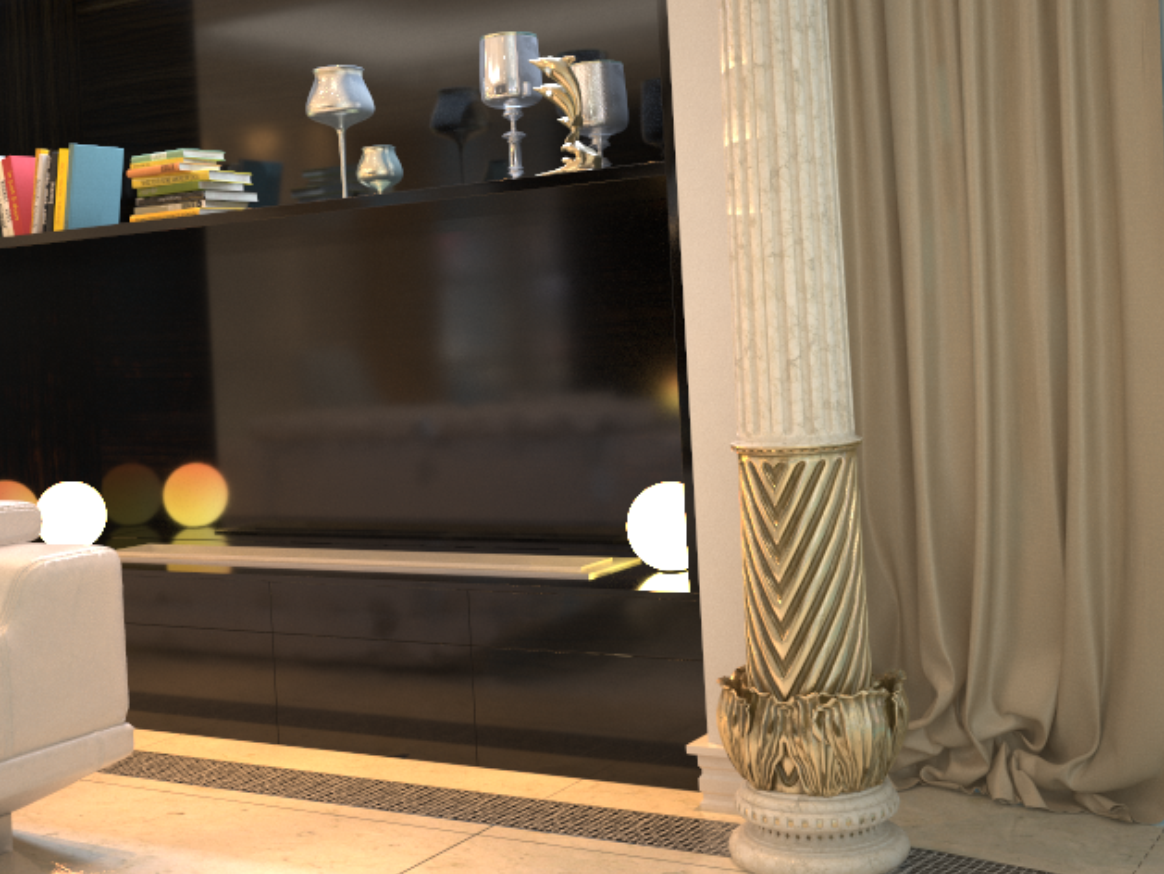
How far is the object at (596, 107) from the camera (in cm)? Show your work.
Edges: (591, 60), (605, 167)
True size ≈ 27.4 cm
Size in the image = √((605 − 591)² + (167 − 60)²) = 108 px
Focal length ≈ 1640 px
Depth = focal length × true size / size in the image = 1640 × 27.4 / 108 = 416.1 cm
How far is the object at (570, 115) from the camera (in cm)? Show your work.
Edges: (563, 55), (573, 172)
True size ≈ 28.0 cm
Size in the image = √((573 − 563)² + (172 − 55)²) = 117 px
Depth = focal length × true size / size in the image = 1640 × 28.0 / 117 = 392.5 cm
